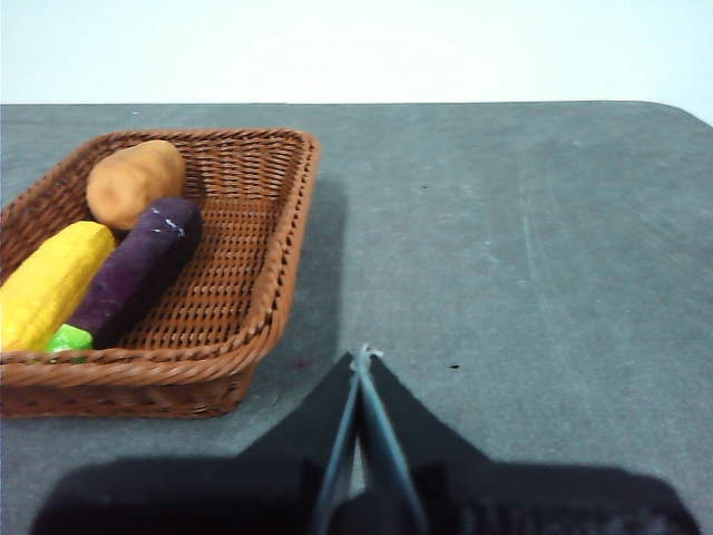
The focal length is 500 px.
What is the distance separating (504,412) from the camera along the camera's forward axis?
0.869 ft

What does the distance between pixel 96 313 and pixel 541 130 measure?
525 millimetres

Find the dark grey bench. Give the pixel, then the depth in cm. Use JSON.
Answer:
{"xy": [501, 246], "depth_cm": 39.4}

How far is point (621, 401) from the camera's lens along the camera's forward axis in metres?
0.270

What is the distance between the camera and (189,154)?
42.2 cm

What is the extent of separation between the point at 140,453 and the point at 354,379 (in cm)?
18.6

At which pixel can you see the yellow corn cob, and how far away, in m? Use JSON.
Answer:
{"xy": [44, 283], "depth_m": 0.263}

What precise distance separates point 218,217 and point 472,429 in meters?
0.259

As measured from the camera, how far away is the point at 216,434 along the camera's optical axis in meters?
0.255

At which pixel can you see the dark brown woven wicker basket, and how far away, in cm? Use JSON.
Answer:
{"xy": [269, 279], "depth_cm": 25.7}

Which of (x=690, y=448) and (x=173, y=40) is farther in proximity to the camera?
(x=173, y=40)

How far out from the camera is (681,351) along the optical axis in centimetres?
30.0

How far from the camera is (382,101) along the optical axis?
69.6cm

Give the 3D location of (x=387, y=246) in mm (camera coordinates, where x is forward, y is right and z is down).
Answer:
(395, 17, -15)

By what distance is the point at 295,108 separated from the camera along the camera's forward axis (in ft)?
2.208

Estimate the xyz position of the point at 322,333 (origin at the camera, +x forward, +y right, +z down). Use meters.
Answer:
(0.314, -0.027, 0.043)

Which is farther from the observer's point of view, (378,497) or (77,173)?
(77,173)

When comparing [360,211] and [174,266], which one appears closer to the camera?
[174,266]

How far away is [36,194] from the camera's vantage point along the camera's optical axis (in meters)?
0.331

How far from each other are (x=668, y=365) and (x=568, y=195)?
21.1cm
